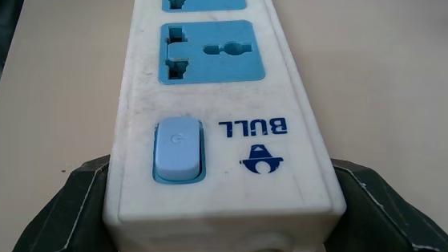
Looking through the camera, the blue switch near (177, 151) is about 8 centimetres away.
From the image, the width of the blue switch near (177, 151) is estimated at 1 centimetre.
